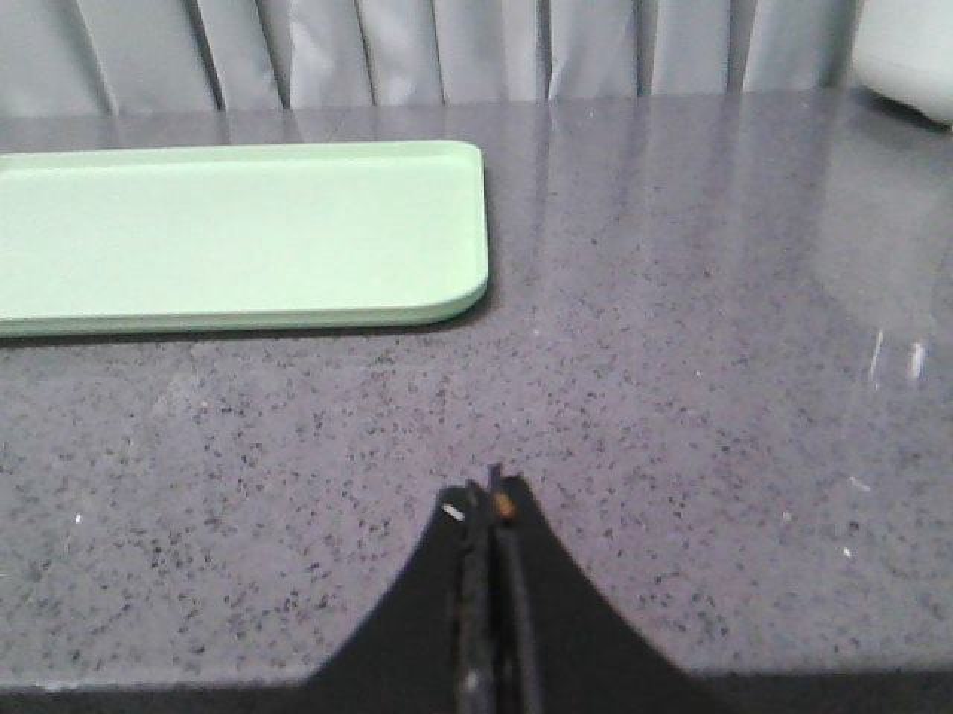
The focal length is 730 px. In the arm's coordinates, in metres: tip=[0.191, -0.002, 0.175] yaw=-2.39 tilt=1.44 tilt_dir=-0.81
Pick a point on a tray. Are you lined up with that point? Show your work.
Tray: pixel (84, 238)
Where the gripper would land if lowered vertically: below the image
Offset right in the image ≈ -0.226 m
Offset up in the image ≈ 0.306 m
Image right, in the arm's axes = (cos(yaw), sin(yaw)) = (cos(-2.39), sin(-2.39)) = (-0.731, -0.683)
Image up, in the arm's axes = (-sin(yaw), cos(yaw)) = (0.683, -0.731)
Move = offset right * image right + offset up * image up = -0.226 * (-0.731, -0.683) + 0.306 * (0.683, -0.731) = (0.374, -0.069) m
Target = tip + move = (0.191, -0.002) + (0.374, -0.069) = (0.565, -0.071) m
Length of the move = sqrt(0.374^2 + (-0.069)^2) = 0.380 m
Lined up (within 0.02 m)? 0.380 >= 0.02, so no
